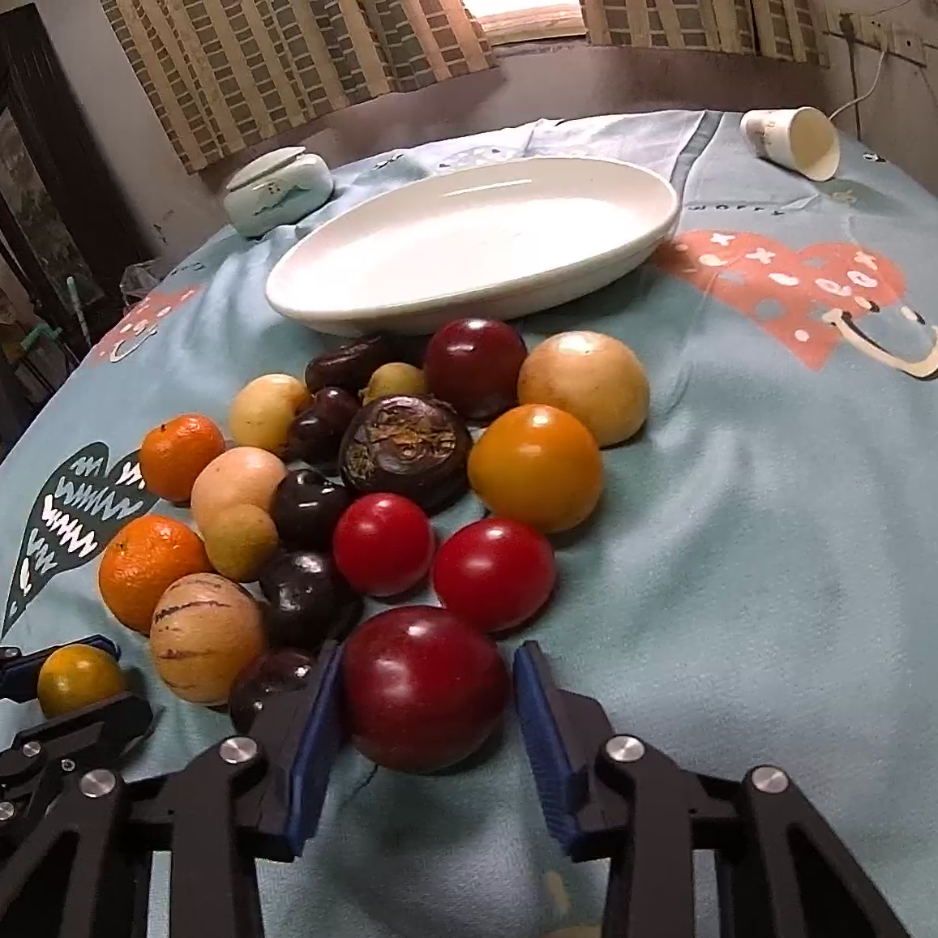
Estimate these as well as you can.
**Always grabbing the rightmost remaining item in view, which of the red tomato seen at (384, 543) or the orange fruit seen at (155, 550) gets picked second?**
the orange fruit

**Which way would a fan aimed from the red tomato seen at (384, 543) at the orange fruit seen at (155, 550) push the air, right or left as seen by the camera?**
left

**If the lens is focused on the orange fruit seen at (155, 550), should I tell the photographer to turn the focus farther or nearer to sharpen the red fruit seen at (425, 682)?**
nearer

